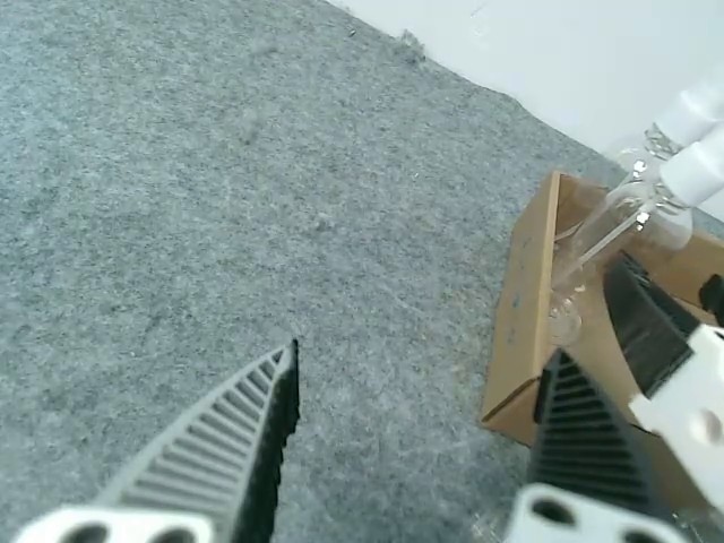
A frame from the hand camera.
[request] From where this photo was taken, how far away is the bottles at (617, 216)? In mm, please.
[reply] It's 263 millimetres away.
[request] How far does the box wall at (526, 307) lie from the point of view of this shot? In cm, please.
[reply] That's 25.7 centimetres.
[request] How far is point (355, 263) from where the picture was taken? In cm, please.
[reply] Looks like 29.6 centimetres.
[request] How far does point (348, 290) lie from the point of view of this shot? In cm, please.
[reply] That's 28.2 centimetres.
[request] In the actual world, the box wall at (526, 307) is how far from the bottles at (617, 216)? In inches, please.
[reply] I'd say 2.6 inches.
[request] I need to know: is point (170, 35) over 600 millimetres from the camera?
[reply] No
